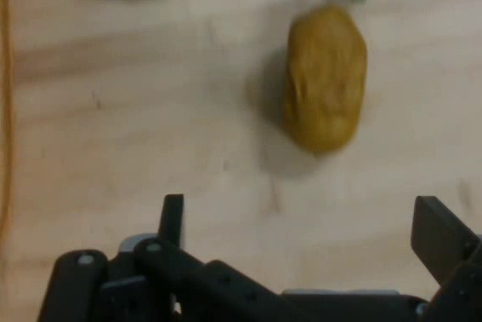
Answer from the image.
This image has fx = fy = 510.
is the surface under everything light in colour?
yes, it's a pale wood colour

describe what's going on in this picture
a black gripper reaches in from the bottom of the view over a pale wooden surface. a brownish-yellow, potato-like object lies ahead of it, near the top. the picture is a bit blurry, and small bits of other things just peek in at the top edge.

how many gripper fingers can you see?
there are two gripper fingers in view.

Determine the length of the brownish-yellow potato at (325,78). [m] Use a full sentence.
The object referred to as the brownish-yellow potato at (325,78) is roughly 0.094 meters long.

